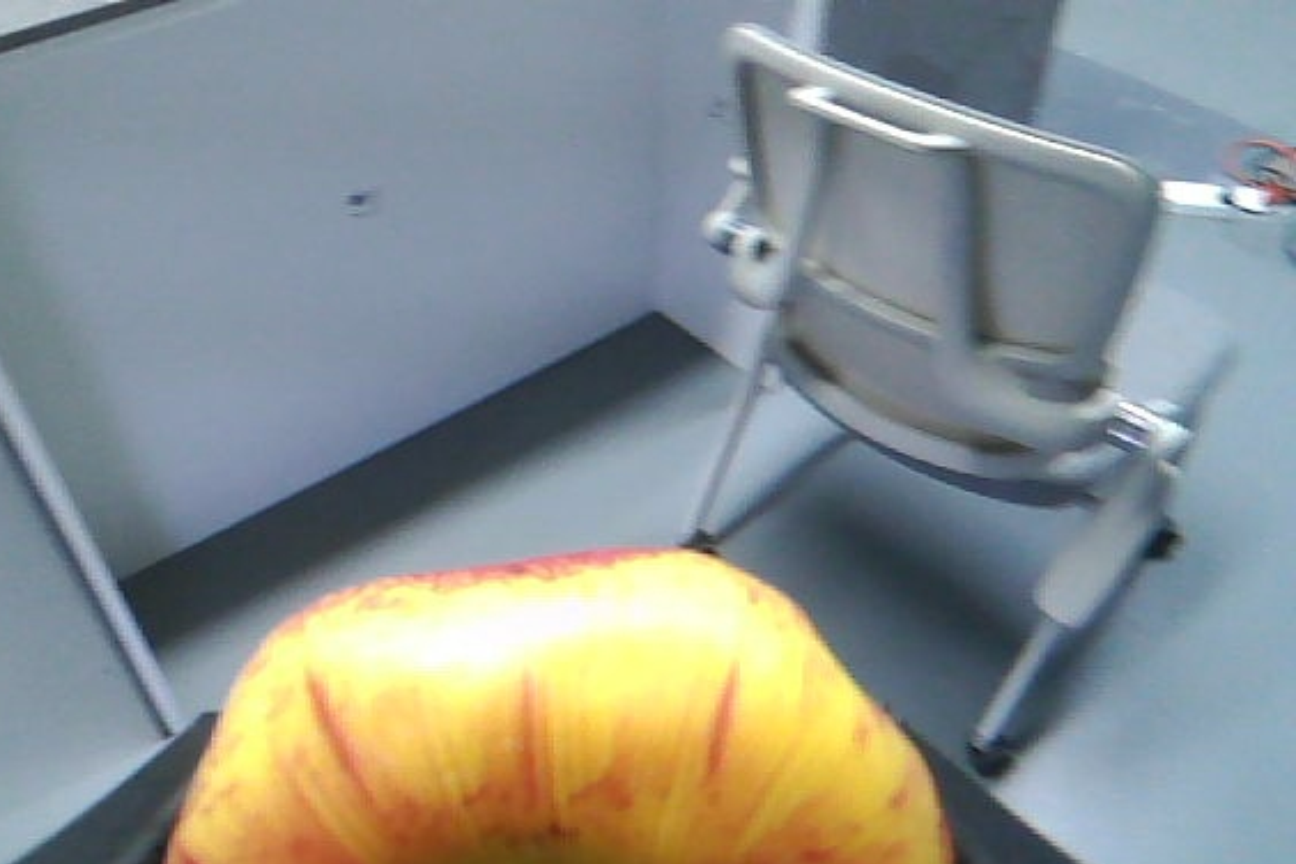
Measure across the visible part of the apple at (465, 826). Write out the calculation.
Physical size ≈ 6.1 cm
Endpoints: (175, 826), (943, 826)
Apparent size = 943 - 175 = 768 px
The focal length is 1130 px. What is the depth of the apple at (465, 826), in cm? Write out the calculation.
Distance = focal length * physical size / apparent size = 1130 * 6.1 / 768 = 9.0 cm
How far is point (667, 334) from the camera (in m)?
2.140
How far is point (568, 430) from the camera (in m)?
1.967
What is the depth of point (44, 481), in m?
1.209
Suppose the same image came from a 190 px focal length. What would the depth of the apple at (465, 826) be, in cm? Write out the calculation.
Distance = focal length * physical size / apparent size = 190 * 6.1 / 768 = 1.5 cm
